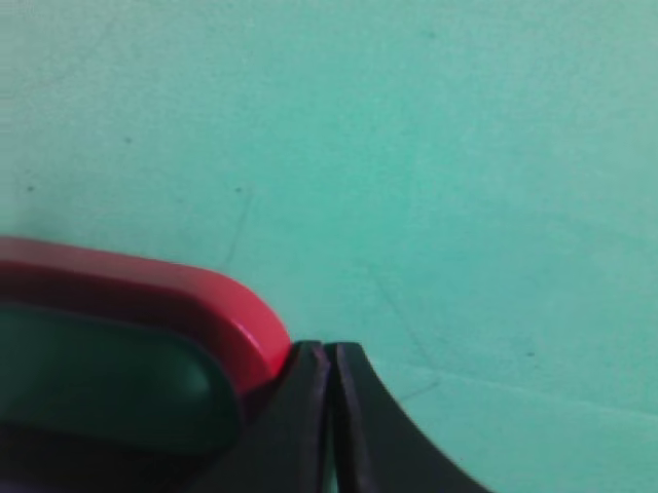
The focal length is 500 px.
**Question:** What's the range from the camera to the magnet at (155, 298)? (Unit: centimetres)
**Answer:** 10.7cm or so.

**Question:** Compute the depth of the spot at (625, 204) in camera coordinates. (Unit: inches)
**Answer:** It's about 4.2in away.

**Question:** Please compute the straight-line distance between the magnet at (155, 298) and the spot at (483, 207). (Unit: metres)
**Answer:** Around 0.072m.

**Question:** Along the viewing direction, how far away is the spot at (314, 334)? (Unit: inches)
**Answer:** Roughly 4.6in.

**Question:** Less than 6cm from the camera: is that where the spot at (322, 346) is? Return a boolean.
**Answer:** False

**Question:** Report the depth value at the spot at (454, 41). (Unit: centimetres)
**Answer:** Roughly 10.3cm from the viewpoint.

